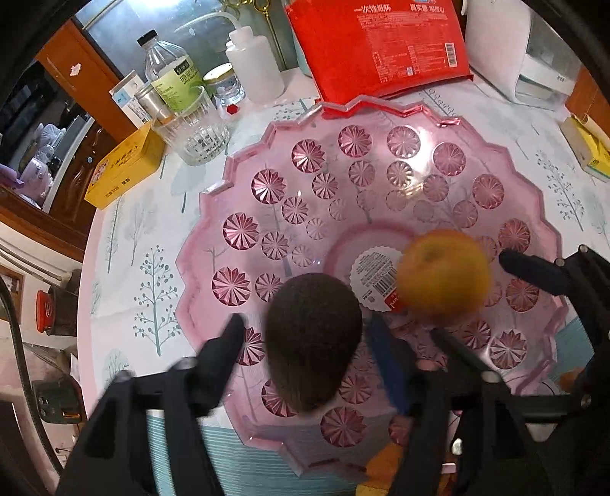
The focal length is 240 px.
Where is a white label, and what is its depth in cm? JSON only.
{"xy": [376, 273], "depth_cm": 18.2}
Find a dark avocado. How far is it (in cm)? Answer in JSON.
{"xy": [313, 340], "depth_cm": 8.5}
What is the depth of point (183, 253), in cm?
14.8
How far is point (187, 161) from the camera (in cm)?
27.5
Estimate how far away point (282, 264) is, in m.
0.19
